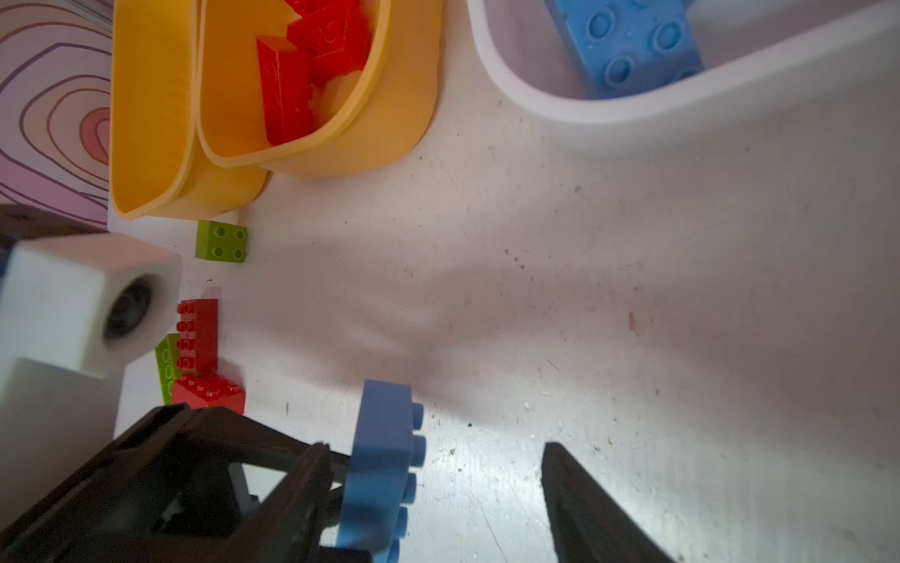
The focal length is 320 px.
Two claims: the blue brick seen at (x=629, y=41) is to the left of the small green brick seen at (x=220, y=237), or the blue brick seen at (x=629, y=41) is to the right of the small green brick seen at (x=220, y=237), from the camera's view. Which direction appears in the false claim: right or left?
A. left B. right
A

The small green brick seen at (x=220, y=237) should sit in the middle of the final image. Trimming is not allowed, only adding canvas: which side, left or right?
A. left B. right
A

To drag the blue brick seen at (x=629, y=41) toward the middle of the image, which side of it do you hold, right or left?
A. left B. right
A

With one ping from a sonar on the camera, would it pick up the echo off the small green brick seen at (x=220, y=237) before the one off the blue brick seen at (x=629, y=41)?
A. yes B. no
B

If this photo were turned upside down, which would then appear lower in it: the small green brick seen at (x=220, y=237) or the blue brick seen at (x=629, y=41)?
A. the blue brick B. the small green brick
A

